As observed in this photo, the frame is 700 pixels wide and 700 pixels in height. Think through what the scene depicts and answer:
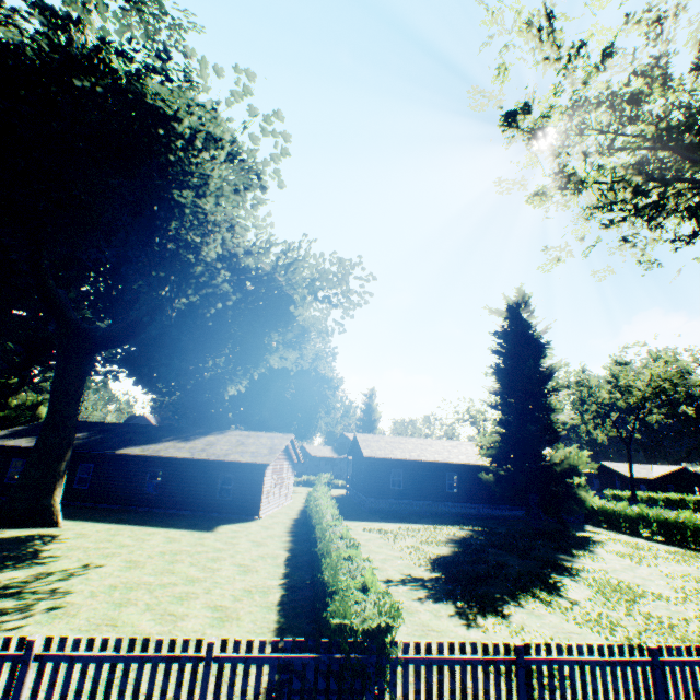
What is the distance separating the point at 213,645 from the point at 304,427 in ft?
159

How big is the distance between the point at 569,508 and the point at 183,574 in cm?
2565

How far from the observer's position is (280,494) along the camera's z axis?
28094 mm

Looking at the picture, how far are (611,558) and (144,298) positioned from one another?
87.3 ft

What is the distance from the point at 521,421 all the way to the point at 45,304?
32.5 m

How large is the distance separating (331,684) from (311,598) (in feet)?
19.4

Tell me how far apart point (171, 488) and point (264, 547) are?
10.9 metres

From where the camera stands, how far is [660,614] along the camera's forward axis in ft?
37.6

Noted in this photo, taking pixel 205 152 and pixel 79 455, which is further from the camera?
pixel 79 455

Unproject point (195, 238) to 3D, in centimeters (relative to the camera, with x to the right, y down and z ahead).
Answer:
(-600, -430, 1357)

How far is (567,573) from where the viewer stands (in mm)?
15359

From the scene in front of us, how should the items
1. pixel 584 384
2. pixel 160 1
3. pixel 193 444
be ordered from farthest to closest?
pixel 584 384, pixel 193 444, pixel 160 1

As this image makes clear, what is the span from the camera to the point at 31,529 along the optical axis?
16547mm

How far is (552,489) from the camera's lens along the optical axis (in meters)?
28.1

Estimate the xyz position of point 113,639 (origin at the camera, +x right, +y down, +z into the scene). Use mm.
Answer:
(-5283, 6454, 7809)

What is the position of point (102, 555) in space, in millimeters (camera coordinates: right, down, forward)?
(-9611, 7956, 13578)

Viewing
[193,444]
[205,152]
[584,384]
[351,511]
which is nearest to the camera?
[205,152]

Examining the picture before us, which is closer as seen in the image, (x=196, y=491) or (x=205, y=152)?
(x=205, y=152)

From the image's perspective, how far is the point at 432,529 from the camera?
23.5m

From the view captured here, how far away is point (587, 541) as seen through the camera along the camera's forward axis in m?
22.8

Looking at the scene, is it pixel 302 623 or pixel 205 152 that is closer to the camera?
pixel 302 623

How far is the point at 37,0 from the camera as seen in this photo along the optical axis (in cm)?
1298

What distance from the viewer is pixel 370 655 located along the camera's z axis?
5.55 metres
